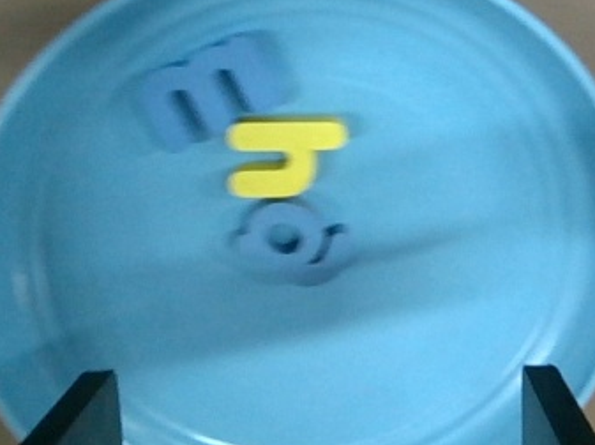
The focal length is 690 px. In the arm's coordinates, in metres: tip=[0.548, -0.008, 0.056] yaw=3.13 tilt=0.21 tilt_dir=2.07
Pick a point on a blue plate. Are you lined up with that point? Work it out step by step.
Blue plate: pixel (334, 407)
Spot straight below the gripper: (313, 269)
Gap right in the picture ≈ 0.005 m
Gap up in the picture ≈ -0.053 m
Picture right, in the arm's axes = (cos(yaw), sin(yaw)) = (cos(3.13), sin(3.13)) = (-1.000, 0.012)
Picture up, in the arm's axes = (-sin(yaw), cos(yaw)) = (-0.012, -1.000)
Move = gap right * picture right + gap up * picture up = 0.005 * (-1.000, 0.012) + (-0.053) * (-0.012, -1.000) = (-0.004, 0.053) m
New position = tip + move = (0.548, -0.008) + (-0.004, 0.053) = (0.544, 0.045) m
Distance to move = sqrt((-0.004)^2 + 0.053^2) = 0.053 m
Lined up (within 0.02 m)? 0.053 >= 0.02, so no
